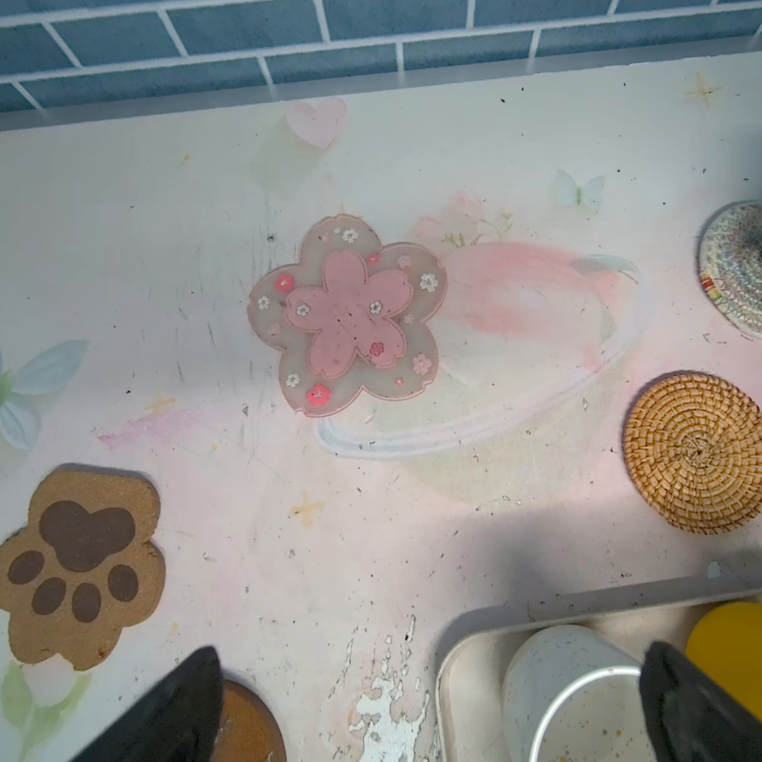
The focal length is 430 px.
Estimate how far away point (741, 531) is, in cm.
29.8
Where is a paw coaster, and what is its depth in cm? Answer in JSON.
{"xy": [79, 569], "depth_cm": 29.4}
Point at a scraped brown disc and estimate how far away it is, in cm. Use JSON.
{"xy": [248, 736], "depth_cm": 26.7}
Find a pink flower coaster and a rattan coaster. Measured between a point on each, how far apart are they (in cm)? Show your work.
Pink flower coaster: pixel (341, 308), depth ~ 33.1 cm
Rattan coaster: pixel (701, 453), depth ~ 30.5 cm
Offset across the image ~ 28.2 cm
Depth offset = 33.1 - 30.5 = 2.6 cm
Distance = sqrt(offset across the image**2 + depth offset**2) = sqrt(28.2**2 + 2.6**2) = 28.3 cm
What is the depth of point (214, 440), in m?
0.313
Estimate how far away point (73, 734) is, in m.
0.276
